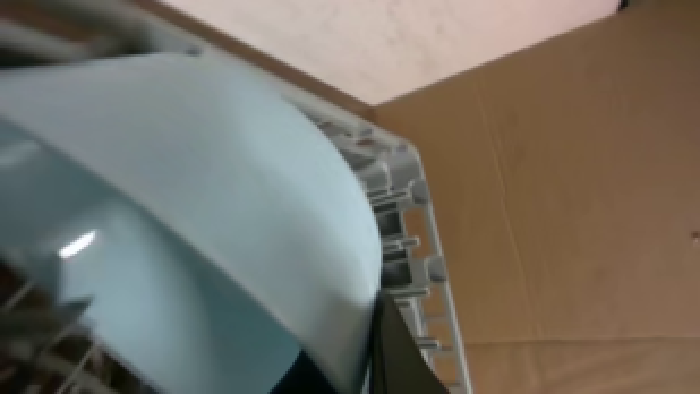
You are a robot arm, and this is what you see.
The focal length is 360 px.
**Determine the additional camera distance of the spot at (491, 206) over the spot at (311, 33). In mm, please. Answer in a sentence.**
The difference in camera distance, the spot at (491, 206) minus the spot at (311, 33), is 161 millimeters.

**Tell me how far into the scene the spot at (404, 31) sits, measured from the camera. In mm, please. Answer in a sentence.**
Measured from the camera, the spot at (404, 31) is 414 millimeters away.

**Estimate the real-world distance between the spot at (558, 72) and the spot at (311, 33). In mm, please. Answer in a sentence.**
From the spot at (558, 72) to the spot at (311, 33) it is 358 millimeters.

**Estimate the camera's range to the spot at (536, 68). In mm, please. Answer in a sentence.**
The spot at (536, 68) is at a depth of 510 millimeters.

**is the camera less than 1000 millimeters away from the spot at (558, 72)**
yes

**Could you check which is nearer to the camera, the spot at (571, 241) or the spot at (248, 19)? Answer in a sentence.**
Checking the spot at (571, 241) against the spot at (248, 19), the one with less depth is the spot at (248, 19).

